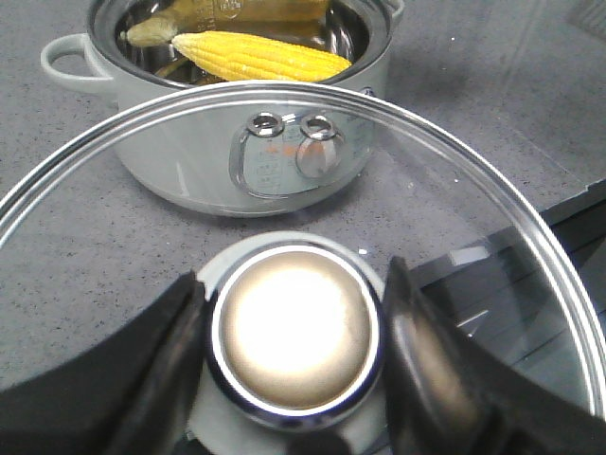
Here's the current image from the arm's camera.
<question>I want to know how far the surface at (342, 322) is from the camera.</question>
<answer>0.107 metres.</answer>
<question>Farther one, the surface at (133, 236) or the surface at (261, 300)?</question>
<answer>The surface at (133, 236).</answer>
<question>Estimate the real-world distance between the surface at (133, 236) and the surface at (519, 213).</question>
<answer>0.301 metres.</answer>
<question>Which one is deeper in the image, the surface at (161, 291) or the surface at (152, 67)?</question>
<answer>The surface at (152, 67).</answer>
